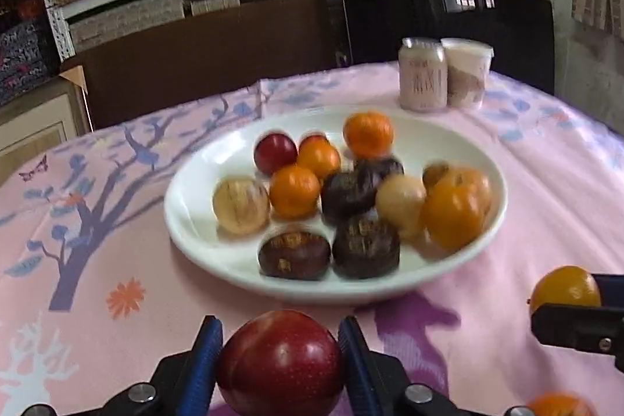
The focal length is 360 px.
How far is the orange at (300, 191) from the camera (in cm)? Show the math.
True size: about 3.5 cm
Edges: (269, 191), (320, 191)
Size in pixels = 320 - 269 = 51 px
Distance = focal length * true size / size in pixels = 360 * 3.5 / 51 = 24.7 cm
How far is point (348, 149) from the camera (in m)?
0.33
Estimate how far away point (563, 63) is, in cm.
105.6
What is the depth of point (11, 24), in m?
0.89
